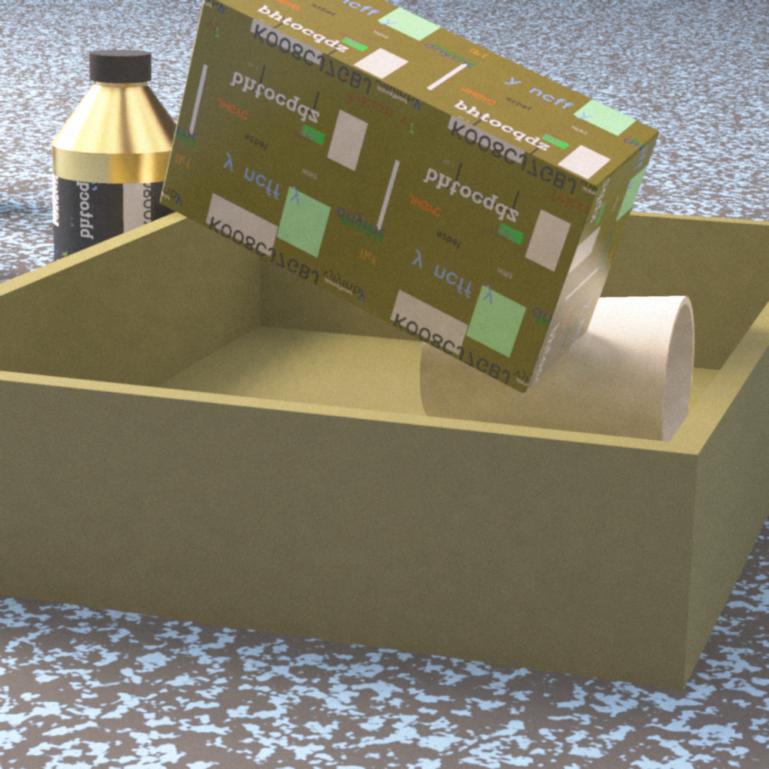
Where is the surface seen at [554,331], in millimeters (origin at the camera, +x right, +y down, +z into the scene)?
(63, -20, 791)

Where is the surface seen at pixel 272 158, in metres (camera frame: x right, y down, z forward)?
(-0.042, -0.085, 0.806)

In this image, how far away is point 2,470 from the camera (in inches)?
27.78

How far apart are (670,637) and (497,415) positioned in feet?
0.743

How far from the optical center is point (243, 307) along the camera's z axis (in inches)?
42.06

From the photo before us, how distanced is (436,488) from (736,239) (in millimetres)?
391

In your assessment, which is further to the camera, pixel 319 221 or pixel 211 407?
pixel 319 221

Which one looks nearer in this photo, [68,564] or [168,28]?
[68,564]

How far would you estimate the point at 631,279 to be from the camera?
3.366 ft

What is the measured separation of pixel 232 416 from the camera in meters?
0.675

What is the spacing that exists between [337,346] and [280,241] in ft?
0.774

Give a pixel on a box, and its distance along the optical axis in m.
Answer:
(407, 174), 0.780 m

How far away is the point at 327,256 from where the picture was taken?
2.668 ft

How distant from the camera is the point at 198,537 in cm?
68.9

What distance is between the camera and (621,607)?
2.130ft

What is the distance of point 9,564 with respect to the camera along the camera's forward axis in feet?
2.341

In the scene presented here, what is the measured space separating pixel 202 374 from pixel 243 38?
24.2cm

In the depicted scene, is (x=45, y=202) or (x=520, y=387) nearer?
(x=520, y=387)
